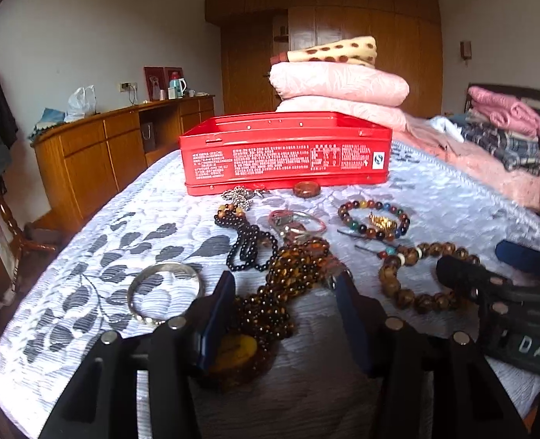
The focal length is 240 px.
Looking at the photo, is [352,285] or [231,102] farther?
[231,102]

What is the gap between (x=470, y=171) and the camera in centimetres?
73.1

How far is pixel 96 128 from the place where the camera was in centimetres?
120.5

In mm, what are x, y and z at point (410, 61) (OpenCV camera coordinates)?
(2001, -2314, 2478)

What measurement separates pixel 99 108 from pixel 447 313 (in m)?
2.429

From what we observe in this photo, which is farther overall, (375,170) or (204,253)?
(375,170)

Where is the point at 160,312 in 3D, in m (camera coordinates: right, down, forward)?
(-0.062, 0.052, 0.118)

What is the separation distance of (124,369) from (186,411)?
3.0 centimetres

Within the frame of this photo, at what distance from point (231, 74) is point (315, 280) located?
445.0 cm

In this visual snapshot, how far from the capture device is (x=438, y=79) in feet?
8.059

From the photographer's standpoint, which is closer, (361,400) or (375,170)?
(361,400)

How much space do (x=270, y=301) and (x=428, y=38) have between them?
409.8cm

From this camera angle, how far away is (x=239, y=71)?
3.612 meters

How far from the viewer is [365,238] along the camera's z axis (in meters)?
0.172

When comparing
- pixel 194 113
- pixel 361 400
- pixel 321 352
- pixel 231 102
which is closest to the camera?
pixel 361 400

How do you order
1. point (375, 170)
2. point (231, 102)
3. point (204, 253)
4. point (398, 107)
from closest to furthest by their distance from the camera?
point (204, 253)
point (375, 170)
point (398, 107)
point (231, 102)

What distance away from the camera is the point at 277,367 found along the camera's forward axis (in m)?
0.090

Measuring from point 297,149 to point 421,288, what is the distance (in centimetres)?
18.1

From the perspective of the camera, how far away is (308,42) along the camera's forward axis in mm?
2756

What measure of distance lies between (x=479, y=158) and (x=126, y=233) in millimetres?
1175

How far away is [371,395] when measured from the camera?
71 millimetres

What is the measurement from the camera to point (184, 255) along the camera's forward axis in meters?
0.165

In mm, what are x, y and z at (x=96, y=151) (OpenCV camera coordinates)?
(-1164, -447, 1245)
